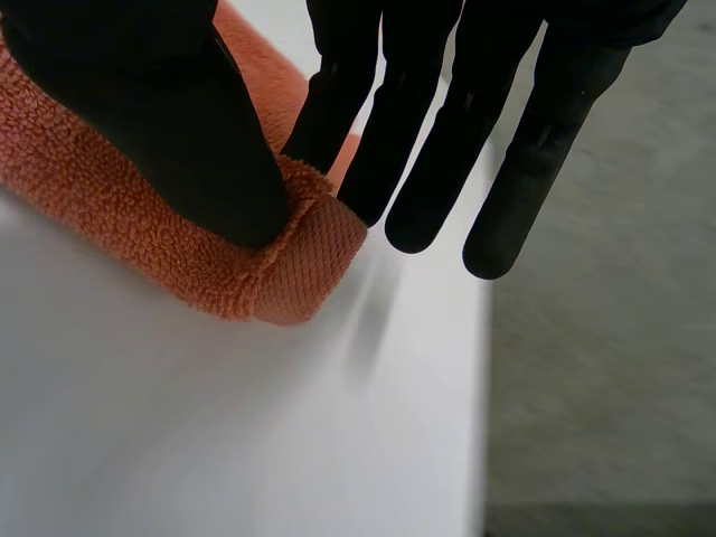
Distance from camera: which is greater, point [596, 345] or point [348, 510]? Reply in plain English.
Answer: Point [596, 345], I'd say.
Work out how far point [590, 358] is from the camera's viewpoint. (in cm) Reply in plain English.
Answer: Approximately 76.4 centimeters.
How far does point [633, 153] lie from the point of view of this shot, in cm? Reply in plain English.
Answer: Depth: 56.9 centimeters.
